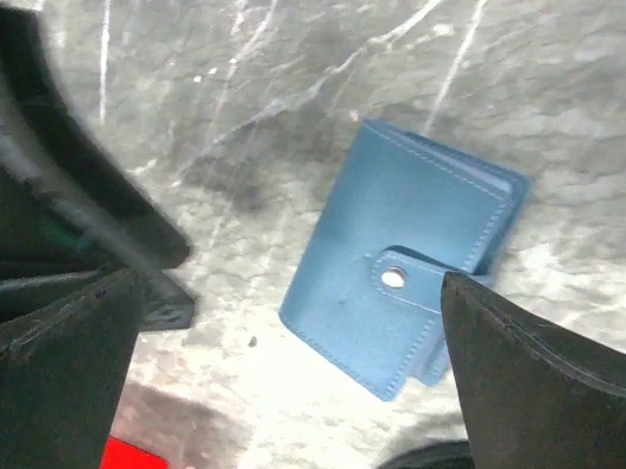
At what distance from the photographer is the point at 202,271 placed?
0.292m

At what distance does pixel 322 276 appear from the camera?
0.779 ft

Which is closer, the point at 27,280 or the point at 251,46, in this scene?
the point at 27,280

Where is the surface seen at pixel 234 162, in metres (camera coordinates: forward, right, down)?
(0.275, -0.042, -0.039)

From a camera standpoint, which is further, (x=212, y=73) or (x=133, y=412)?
(x=133, y=412)

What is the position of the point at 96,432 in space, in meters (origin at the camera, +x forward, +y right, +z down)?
(0.118, -0.049, 0.045)

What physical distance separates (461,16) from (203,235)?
172 millimetres

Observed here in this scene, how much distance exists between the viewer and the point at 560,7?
206 mm

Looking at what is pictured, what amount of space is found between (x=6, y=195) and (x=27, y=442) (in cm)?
8.8

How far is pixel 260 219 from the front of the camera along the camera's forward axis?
27.3 cm

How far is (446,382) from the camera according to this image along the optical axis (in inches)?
9.54

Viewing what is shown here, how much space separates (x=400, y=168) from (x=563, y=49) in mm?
81

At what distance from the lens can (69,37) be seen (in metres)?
0.315

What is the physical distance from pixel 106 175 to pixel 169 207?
0.278 feet

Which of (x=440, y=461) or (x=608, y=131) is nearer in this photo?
(x=608, y=131)

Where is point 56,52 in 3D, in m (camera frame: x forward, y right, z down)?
(0.320, -0.163, -0.116)

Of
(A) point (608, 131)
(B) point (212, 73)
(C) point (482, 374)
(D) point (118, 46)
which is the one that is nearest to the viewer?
(C) point (482, 374)

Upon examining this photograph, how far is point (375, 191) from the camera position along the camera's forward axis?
0.726ft

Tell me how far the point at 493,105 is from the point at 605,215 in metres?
0.064

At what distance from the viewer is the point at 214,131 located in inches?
10.96

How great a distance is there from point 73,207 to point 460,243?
14.3cm

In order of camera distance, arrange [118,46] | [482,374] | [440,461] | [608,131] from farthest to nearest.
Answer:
[118,46], [440,461], [608,131], [482,374]

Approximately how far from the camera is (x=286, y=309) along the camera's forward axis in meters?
0.251
